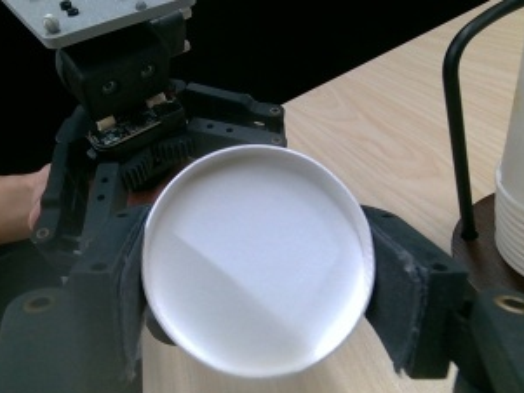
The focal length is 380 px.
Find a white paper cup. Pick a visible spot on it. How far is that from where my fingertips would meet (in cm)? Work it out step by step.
Where the fingertips would meet: pixel (246, 230), depth ≈ 11.2 cm
White paper cup: pixel (260, 247), depth ≈ 8.4 cm
Forward = object depth - fingertip depth = 8.4 - 11.2 = -2.8 cm
Right of the fingertips ≈ 0.1 cm
Down from the fingertips ≈ 0.2 cm
Distance = √(forward² + right² + down²) = √((-2.8)² + 0.1² + 0.2²) = 2.8 cm
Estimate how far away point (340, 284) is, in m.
0.083
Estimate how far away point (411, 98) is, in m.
0.372
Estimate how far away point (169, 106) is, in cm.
18.4
